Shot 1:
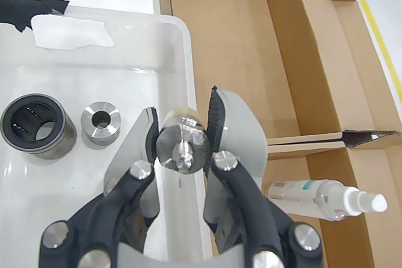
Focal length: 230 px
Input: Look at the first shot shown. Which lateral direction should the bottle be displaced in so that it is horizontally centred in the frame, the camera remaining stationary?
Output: left
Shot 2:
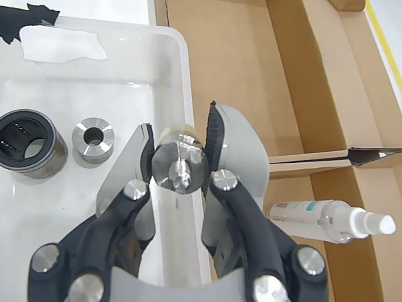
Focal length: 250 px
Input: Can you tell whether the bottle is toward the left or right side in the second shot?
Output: right
